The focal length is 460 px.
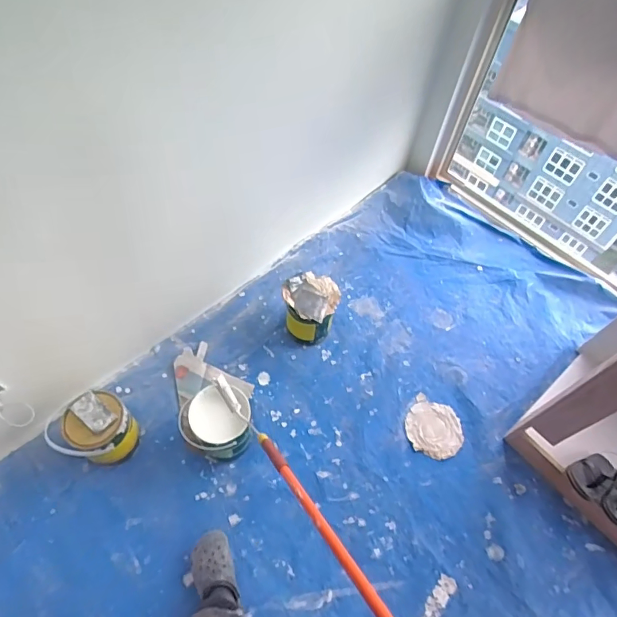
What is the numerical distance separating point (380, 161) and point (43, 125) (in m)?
1.256

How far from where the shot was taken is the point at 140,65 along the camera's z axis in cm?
158.9

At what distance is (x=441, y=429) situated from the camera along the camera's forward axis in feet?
4.812

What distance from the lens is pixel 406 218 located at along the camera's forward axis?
6.356 feet

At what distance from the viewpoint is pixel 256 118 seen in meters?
1.763

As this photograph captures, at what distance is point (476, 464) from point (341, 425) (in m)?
0.432

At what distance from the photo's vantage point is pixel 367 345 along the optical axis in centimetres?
161.4

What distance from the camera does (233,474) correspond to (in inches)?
53.77

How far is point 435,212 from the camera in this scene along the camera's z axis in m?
1.931

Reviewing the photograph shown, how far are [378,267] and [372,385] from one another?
502mm

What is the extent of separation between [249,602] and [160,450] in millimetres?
484

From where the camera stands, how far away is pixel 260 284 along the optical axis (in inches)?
67.98

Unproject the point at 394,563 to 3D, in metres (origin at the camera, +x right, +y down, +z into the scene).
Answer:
(0.239, 0.706, 1.268)

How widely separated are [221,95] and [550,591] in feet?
6.335

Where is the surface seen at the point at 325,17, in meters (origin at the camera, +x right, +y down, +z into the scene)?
(0.061, -1.043, 1.640)

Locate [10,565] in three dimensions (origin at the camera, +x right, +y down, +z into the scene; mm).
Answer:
(-773, 666, 1190)

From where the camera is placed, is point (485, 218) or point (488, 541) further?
point (485, 218)

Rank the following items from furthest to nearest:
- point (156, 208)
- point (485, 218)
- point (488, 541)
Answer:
1. point (485, 218)
2. point (156, 208)
3. point (488, 541)

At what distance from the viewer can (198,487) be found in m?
1.338

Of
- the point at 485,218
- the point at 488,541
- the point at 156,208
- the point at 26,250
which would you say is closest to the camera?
the point at 488,541

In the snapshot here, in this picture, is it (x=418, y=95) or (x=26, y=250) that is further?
(x=418, y=95)

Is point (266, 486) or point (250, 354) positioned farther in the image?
point (250, 354)

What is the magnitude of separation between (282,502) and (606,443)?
1017 mm
